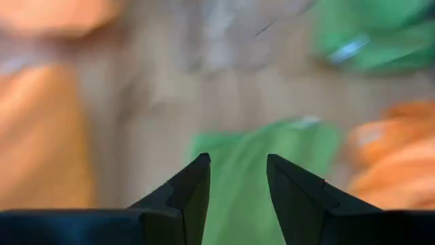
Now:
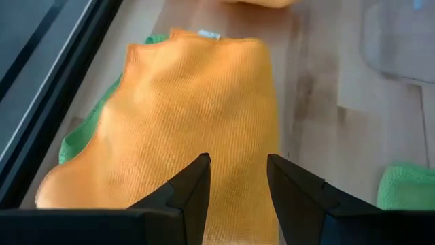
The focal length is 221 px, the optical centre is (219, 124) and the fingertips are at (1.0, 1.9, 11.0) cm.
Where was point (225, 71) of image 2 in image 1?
[15, 101]
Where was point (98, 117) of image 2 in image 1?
out of view
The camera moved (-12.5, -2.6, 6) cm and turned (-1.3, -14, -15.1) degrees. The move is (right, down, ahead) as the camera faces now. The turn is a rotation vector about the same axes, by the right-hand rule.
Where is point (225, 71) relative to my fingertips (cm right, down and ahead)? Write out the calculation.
Same point in image 1: (15, 101)
Lens distortion: small
Without the rotation = (15, 101) rotated by (1.3, 14, 15.1) degrees = (108, 62)
Disparity in x = 108 − 225 = -117 px
Pixels from centre = 108 − 219 = -111 px
Depth = (focal length × move right − pixels from centre × move ahead) / disparity = (221 × (-12.5) − (-111) × 6) / (-117) = (-2762.5 − (-666)) / (-117) = -2096.5 / (-117) = 17.9 cm
Right of the camera = (x − centre x) × depth / focal length = (225 − 219) × 17.9 / 221 = 0.5 cm
Down from the camera = (y − centre y) × depth / focal length = (71 − 124) × 17.9 / 221 = -4.3 cm
Offset = (right, down, depth) − fingertips = (0.5, -4.3, 17.9) − (1.0, 1.9, 11.0) = (-0.5, -6.2, 6.9) cm
Between the fingers? no
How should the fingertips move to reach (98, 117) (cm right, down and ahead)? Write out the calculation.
Same point in image 1: out of view, so can't triangulate
Depth ≈ 21.6 cm
Right of the camera = (x − centre x) × depth / focal length = (98 − 219) × 21.6 / 221 = -11.8 cm
Down from the camera = (y − centre y) × depth / focal length = (117 − 124) × 21.6 / 221 = -0.7 cm
Offset = (right, down, depth) − fingertips = (-11.8, -0.7, 21.6) − (1.0, 1.9, 11.0) = (-12.8, -2.6, 10.6) cm
Between the fingers? no
